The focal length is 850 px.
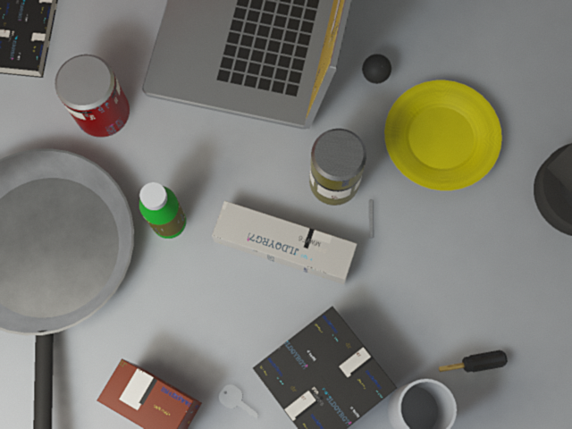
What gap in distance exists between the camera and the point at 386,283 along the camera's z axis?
43.20 inches

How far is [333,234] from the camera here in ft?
3.65

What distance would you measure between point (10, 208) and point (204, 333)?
30.6cm

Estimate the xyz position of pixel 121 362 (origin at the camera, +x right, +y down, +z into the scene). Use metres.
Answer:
(-0.190, 0.170, 0.982)

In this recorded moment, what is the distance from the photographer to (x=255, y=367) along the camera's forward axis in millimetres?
998

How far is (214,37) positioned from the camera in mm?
1170

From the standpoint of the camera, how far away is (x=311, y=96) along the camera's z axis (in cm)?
113.3

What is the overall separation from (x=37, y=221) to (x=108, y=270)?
0.12 m

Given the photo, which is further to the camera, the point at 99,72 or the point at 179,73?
the point at 179,73

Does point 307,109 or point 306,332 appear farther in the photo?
point 307,109

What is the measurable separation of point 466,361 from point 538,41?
0.46 meters

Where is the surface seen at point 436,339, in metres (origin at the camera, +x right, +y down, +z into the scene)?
(0.191, 0.158, 1.079)

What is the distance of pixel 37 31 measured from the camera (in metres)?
1.16

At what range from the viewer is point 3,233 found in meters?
1.11

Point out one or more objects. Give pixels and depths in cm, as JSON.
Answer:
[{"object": "screwdriver", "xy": [479, 362], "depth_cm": 105.2}, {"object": "can", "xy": [337, 166], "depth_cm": 100.9}]

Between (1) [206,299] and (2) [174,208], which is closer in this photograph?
(2) [174,208]

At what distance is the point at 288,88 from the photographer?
115.0cm

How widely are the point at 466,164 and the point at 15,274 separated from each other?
1.985 ft
